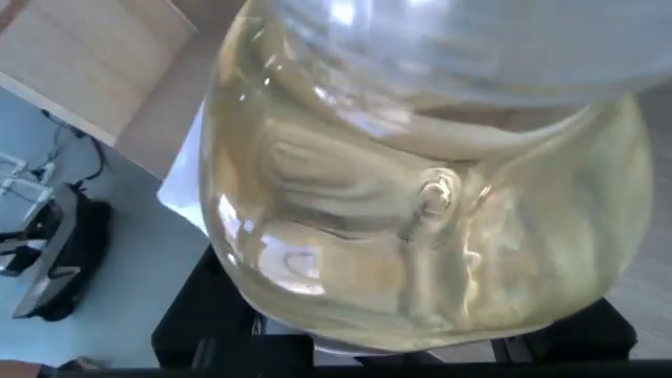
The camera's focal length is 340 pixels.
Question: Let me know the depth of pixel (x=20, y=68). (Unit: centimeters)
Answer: That's 58.4 cm.

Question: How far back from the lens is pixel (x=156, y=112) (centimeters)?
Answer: The depth is 72.6 cm.

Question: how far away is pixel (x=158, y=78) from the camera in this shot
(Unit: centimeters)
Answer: Its depth is about 74.5 cm.

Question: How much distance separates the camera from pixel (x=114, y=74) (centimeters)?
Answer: 68.3 cm.

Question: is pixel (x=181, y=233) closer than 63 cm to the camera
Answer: No.

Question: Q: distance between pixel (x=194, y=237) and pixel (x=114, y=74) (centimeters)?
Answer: Approximately 90.2 cm.

